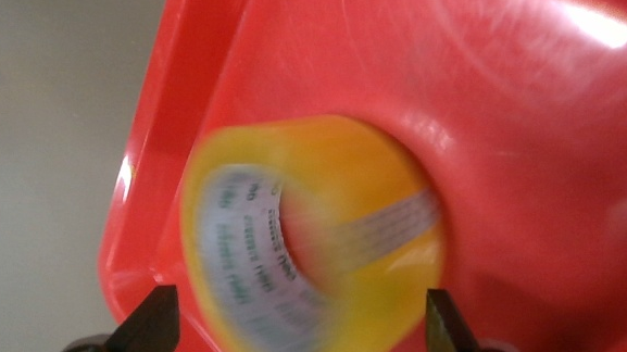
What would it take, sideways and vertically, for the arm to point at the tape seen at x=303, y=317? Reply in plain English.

Just 3mm to the left and 23mm down.

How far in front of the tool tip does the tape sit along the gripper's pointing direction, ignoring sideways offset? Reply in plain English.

27mm in the pointing direction.

